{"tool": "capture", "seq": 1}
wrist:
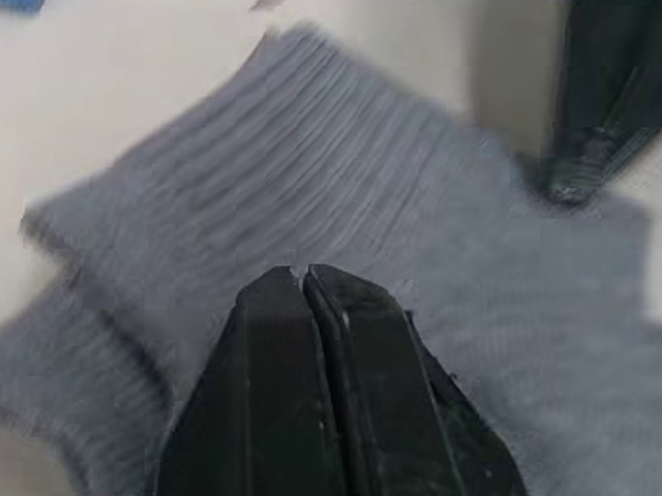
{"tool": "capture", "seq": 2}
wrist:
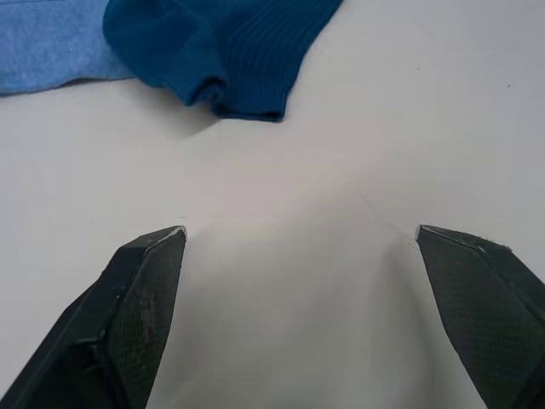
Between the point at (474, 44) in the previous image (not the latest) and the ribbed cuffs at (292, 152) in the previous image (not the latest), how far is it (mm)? About 82 millimeters apart.
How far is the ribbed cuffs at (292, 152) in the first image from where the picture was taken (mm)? I'd estimate 134 millimeters.
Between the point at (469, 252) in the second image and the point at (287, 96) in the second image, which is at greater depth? The point at (287, 96) in the second image is further.
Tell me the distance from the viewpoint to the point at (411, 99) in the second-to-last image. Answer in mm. Maybe 156 millimeters.
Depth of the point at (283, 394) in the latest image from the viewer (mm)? 103 millimeters.
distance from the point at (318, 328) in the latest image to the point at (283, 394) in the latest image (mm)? It's about 23 millimeters.
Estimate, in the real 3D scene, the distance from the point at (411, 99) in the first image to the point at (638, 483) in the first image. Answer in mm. Around 80 millimeters, point to point.
